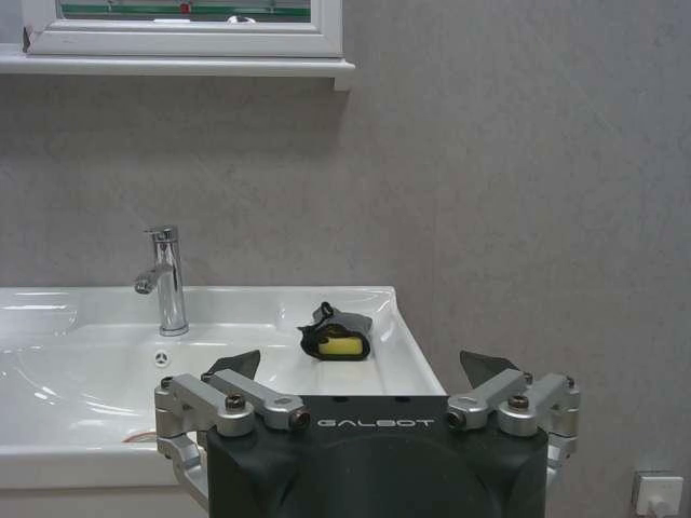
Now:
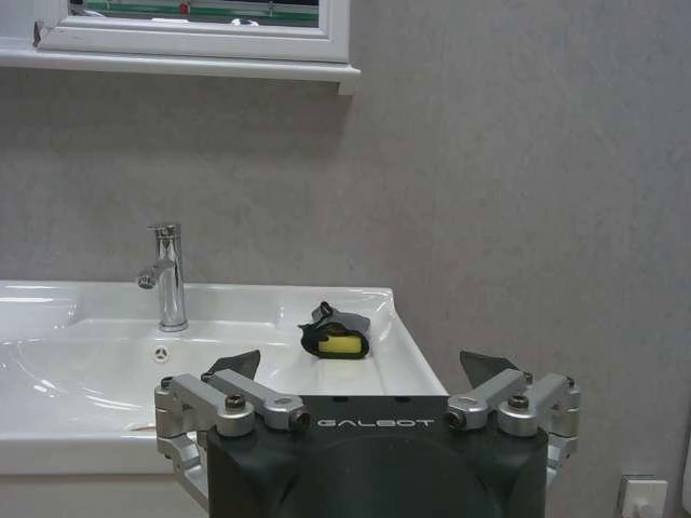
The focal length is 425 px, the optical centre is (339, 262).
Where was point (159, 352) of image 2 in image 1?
[159, 357]
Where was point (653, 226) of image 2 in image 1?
[663, 216]
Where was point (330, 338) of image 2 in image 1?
[330, 339]
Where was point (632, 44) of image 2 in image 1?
[637, 28]
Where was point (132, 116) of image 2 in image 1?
[126, 119]
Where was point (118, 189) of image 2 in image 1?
[115, 193]
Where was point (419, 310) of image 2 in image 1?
[422, 308]
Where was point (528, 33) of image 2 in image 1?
[528, 21]
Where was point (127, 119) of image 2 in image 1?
[122, 122]
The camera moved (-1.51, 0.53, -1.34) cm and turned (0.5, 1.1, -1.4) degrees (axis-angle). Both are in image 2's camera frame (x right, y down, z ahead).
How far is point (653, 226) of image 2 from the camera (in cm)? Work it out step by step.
In image 1: (663, 216)
Lens distortion: small
With the camera's turn undone = (663, 216) rotated by (-0.5, -1.1, 1.4) degrees = (651, 228)
Parallax in x = 651 - 653 = -2 px, too small to triangulate
Depth by eye ~ 84.8 cm
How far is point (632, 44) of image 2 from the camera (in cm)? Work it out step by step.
In image 1: (637, 28)
Lens distortion: small
With the camera's turn undone = (637, 28) rotated by (-0.5, -1.1, 1.4) degrees = (629, 43)
Parallax in x = 629 - 632 = -3 px, too small to triangulate
Depth by eye ~ 79.3 cm
